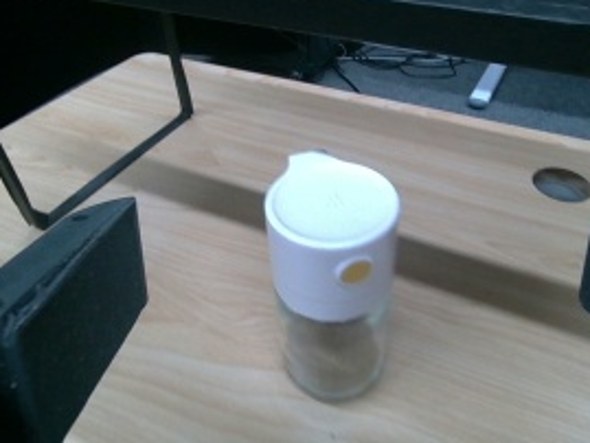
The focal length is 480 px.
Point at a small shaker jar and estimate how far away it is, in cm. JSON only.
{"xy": [330, 273], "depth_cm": 18.5}
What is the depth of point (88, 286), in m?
0.072
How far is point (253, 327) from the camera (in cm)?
29.0
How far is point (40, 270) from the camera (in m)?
0.066
